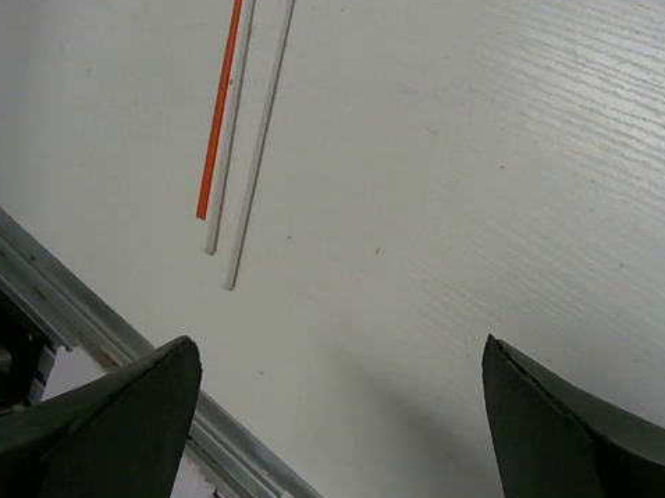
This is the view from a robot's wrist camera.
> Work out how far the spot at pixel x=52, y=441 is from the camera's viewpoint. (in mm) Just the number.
80
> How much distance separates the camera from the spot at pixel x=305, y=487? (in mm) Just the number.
302
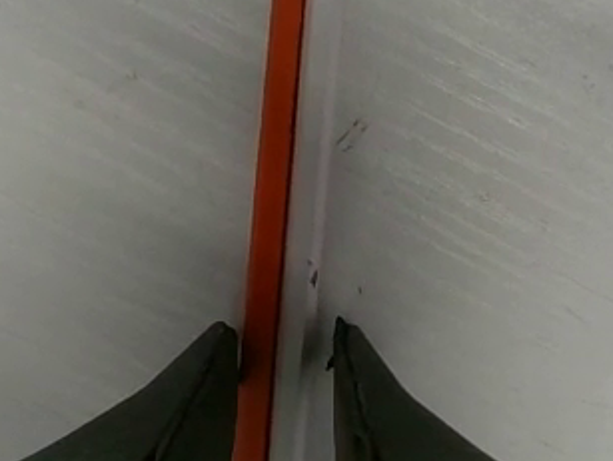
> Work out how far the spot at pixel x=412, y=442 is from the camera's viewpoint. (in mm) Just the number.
89
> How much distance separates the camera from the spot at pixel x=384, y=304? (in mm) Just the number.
145
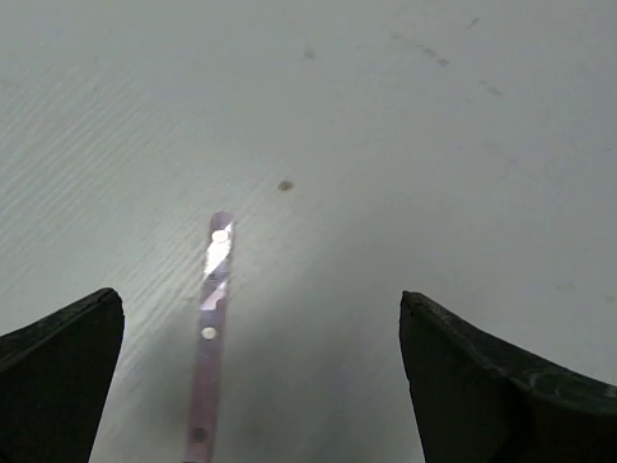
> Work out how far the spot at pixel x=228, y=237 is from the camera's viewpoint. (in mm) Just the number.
241
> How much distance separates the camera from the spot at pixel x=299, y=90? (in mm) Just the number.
261
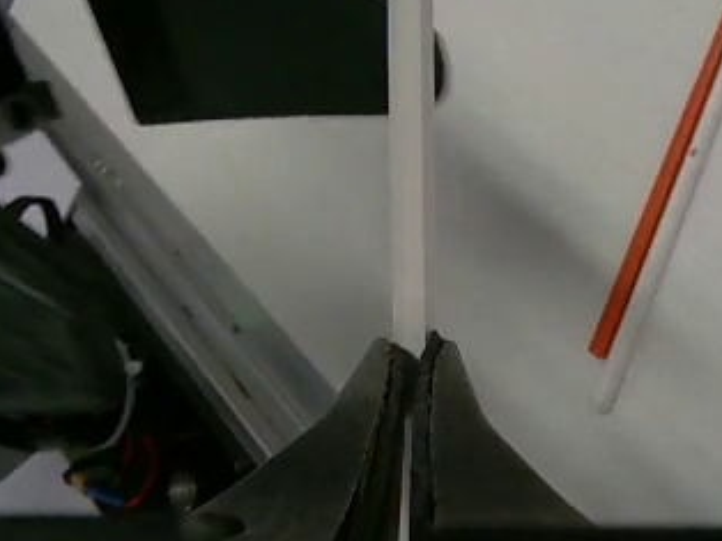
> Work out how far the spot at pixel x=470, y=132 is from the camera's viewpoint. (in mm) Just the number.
372
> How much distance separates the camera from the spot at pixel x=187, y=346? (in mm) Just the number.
480
